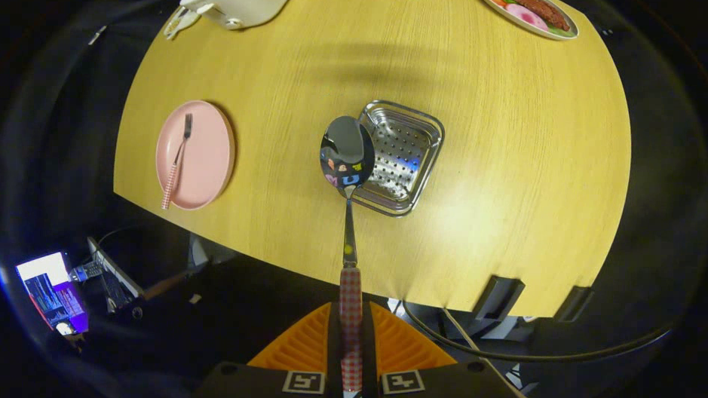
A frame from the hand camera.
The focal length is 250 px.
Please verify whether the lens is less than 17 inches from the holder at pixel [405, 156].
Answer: Yes
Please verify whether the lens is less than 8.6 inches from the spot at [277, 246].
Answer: No
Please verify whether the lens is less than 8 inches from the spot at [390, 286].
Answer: No
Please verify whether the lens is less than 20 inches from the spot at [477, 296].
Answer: Yes
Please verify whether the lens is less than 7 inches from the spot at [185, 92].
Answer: No
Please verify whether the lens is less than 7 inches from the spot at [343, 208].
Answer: No
